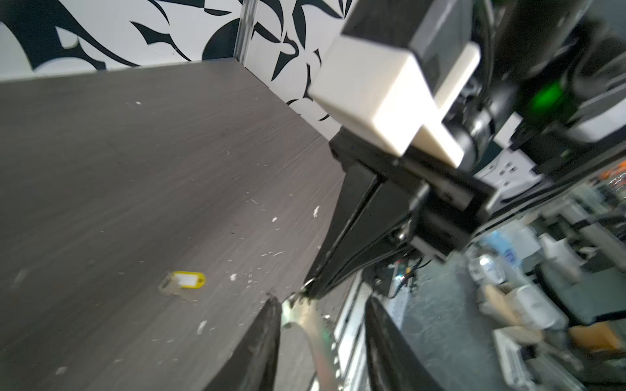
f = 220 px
Hey, is the yellow key tag near (185,281) within 0.5 metres of your fingertips right now?
Answer: yes
